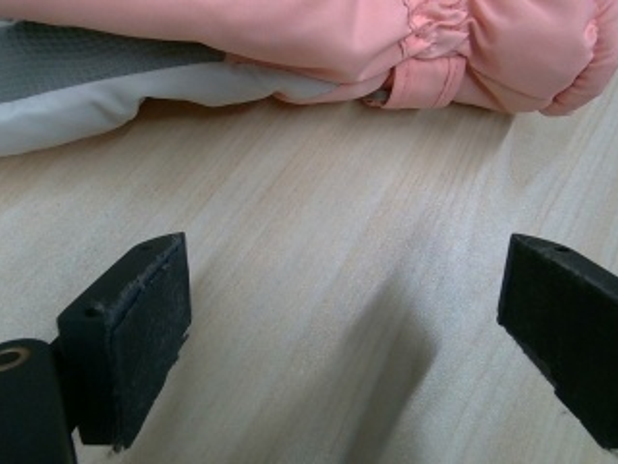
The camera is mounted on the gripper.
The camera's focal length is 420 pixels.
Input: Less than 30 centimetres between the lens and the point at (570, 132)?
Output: yep
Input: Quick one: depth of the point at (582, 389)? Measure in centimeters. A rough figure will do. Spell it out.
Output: seven centimetres
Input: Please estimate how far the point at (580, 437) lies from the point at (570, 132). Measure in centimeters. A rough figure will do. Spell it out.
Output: ten centimetres
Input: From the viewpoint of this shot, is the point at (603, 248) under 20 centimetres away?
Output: yep
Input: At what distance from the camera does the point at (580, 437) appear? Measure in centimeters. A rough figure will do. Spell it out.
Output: twelve centimetres
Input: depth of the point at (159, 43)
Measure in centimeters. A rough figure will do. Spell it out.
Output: ten centimetres
